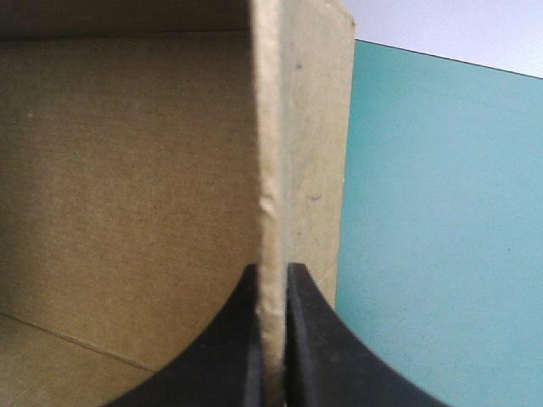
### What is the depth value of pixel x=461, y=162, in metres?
It's about 0.459m away.

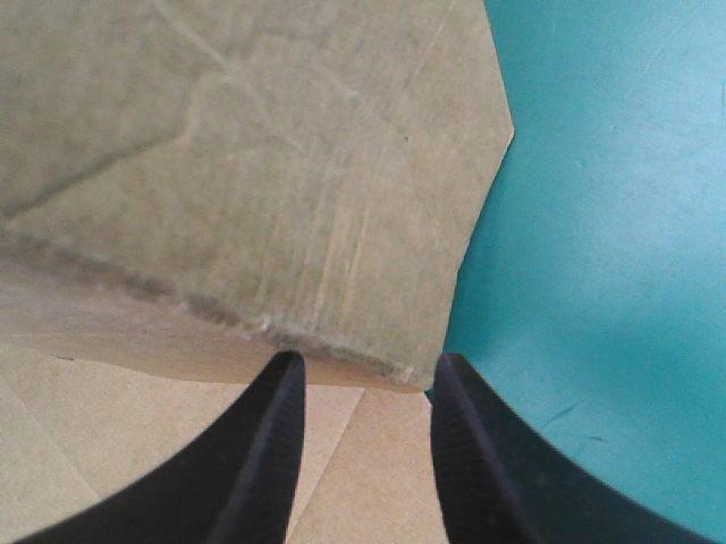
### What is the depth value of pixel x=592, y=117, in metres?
It's about 0.201m away.

